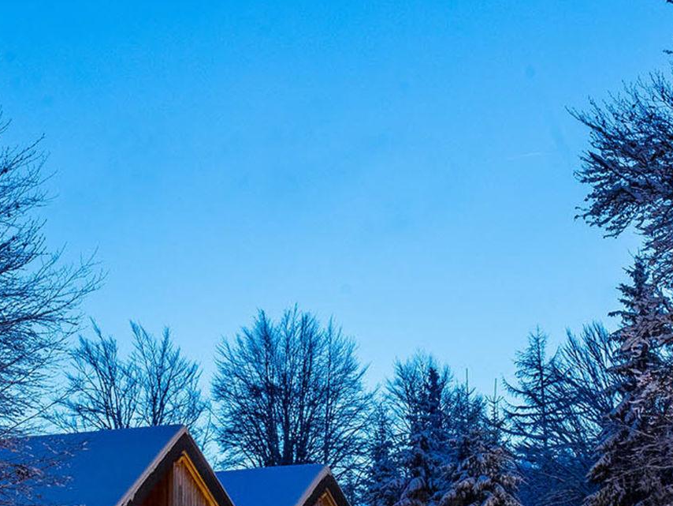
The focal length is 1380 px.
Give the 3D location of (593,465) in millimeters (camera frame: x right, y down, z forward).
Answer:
(8703, 7186, 46668)

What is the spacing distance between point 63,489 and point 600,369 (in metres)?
26.5

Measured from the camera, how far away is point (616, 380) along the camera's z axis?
46058 millimetres

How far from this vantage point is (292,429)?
58024 mm

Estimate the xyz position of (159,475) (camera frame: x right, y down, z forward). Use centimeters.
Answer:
(-345, 435, 2723)

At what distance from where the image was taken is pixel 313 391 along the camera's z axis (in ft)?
191

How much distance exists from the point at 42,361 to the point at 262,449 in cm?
4112

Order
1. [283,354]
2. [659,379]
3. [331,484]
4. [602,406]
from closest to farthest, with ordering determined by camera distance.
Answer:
[659,379], [331,484], [602,406], [283,354]

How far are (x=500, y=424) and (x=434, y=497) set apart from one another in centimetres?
322

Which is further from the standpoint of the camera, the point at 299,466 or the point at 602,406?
the point at 602,406

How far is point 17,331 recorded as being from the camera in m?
15.7

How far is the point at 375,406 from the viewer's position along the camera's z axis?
191 feet

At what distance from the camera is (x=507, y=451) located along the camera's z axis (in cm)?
4475

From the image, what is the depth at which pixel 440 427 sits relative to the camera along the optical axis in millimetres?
48344

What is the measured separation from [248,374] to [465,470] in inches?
662

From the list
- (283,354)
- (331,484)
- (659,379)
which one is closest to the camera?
(659,379)

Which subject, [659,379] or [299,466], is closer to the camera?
[659,379]

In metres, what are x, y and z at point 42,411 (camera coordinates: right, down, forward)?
(-3.58, 1.93, 16.98)

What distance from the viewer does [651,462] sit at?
31145 mm

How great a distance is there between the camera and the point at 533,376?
56280 millimetres

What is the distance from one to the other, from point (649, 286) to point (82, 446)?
7987 mm

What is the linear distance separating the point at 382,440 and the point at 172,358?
10.1m
